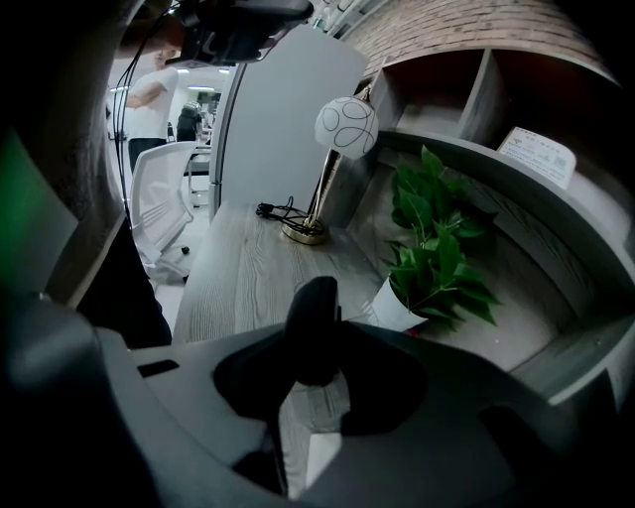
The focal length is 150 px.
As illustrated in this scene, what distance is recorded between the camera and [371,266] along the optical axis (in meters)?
0.458

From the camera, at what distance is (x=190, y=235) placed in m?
1.140

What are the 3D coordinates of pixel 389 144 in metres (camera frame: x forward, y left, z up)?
(0.350, -0.189, 0.296)

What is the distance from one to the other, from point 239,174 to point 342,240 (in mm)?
587

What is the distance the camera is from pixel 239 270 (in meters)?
0.268

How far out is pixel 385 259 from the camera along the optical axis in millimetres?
424

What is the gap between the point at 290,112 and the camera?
0.514m

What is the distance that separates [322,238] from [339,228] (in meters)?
0.159

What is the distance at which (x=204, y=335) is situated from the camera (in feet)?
0.515

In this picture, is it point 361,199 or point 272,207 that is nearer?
point 272,207

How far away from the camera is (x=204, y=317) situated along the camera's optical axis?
0.574 ft

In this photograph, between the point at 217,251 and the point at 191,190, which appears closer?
the point at 217,251

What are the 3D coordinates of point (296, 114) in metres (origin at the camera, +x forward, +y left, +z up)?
(0.526, 0.118, 0.600)

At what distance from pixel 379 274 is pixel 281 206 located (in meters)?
0.401

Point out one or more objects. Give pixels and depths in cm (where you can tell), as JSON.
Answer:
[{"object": "leafy green plant", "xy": [437, 247]}, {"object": "white pot", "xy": [392, 308], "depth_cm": 22.7}]

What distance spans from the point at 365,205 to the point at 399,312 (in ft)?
1.287

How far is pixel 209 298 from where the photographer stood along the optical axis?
20.1cm

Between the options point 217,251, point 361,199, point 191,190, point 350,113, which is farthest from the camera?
point 191,190
